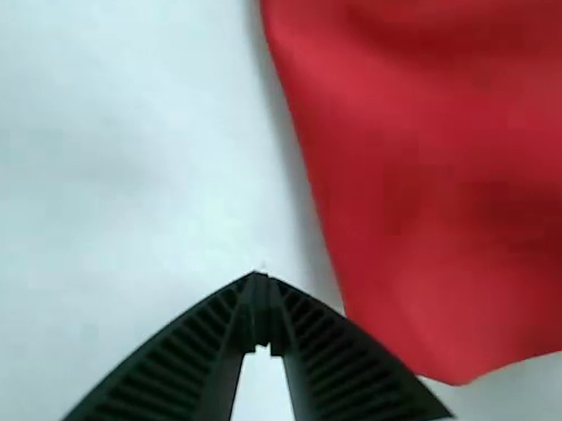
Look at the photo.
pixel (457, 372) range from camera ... 19.2 centimeters.
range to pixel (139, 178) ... 17.4 centimeters.
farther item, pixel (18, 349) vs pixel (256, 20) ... Pixel (18, 349).
